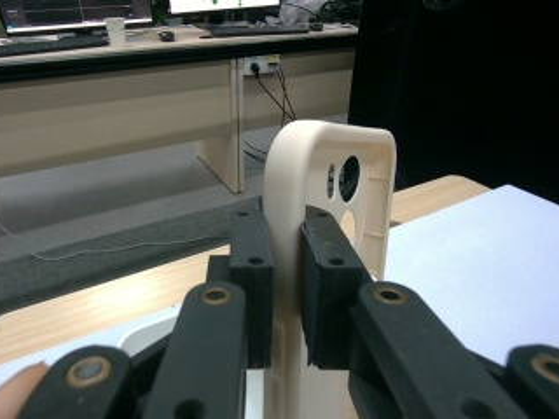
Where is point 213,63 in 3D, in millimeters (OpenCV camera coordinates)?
(-277, -613, 1571)

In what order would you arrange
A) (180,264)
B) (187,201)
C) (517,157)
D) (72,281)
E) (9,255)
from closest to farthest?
(180,264) → (517,157) → (72,281) → (9,255) → (187,201)

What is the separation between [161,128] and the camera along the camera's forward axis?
160.3 centimetres

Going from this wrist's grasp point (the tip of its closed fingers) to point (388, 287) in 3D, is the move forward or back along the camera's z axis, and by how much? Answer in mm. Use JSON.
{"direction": "back", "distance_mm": 37}

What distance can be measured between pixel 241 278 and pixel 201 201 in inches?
72.73

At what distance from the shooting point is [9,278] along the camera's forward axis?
4.479ft

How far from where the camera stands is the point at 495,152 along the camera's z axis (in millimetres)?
1241

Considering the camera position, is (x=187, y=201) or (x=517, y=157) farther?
(x=187, y=201)

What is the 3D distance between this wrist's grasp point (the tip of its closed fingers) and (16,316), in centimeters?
44.7

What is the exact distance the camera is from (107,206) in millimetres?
1817

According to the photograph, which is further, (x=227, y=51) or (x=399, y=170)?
(x=399, y=170)

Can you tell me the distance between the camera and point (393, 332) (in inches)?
2.46

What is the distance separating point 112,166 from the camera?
2186 mm

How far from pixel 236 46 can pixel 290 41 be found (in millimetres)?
187

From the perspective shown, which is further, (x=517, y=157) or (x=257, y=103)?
(x=257, y=103)

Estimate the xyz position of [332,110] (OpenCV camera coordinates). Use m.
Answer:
(0.272, -0.513, 1.999)

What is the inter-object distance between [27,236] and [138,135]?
2.245 ft

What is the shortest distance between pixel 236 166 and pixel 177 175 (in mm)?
450

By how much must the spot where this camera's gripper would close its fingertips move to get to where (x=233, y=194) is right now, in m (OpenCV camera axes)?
(-0.243, -0.085, 1.840)

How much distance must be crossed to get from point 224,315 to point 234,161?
5.966 feet

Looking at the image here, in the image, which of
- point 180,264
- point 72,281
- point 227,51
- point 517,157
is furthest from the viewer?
point 72,281

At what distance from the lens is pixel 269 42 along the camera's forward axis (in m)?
1.163

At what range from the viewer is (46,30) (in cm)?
153.8

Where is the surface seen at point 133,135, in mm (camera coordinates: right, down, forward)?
(-619, -315, 1557)

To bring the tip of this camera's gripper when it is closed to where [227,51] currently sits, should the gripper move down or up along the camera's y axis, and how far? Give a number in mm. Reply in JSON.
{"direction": "up", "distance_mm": 470}

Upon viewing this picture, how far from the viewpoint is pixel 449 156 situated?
139.3 cm

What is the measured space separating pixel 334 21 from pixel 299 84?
0.410m
